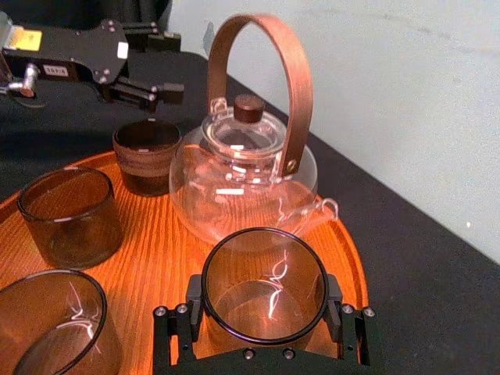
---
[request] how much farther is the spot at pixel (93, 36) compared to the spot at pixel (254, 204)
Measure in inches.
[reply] 1.7 inches.
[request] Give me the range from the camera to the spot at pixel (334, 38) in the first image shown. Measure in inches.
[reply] 16.3 inches.
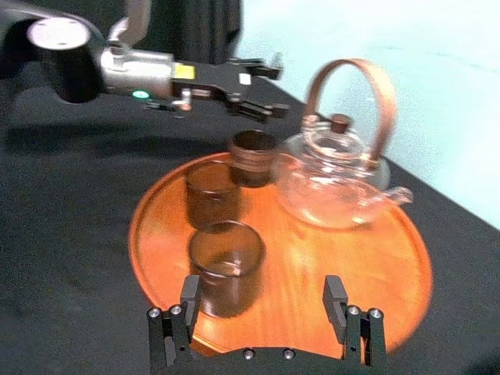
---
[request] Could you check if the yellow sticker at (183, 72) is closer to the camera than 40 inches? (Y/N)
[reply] Y.
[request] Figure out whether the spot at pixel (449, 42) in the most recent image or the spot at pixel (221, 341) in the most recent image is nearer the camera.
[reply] The spot at pixel (221, 341) in the most recent image.
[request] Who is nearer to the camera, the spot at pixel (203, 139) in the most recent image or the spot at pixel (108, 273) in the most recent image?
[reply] The spot at pixel (108, 273) in the most recent image.
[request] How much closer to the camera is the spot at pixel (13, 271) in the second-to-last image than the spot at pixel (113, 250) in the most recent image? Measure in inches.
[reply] 3.2 inches.
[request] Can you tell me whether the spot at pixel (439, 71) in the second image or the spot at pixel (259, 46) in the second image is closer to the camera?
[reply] The spot at pixel (439, 71) in the second image.
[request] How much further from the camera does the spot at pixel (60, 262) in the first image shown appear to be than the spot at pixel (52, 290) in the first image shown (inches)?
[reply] 2.2 inches.
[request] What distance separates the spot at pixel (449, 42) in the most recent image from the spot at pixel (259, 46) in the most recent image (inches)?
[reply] 22.9 inches.
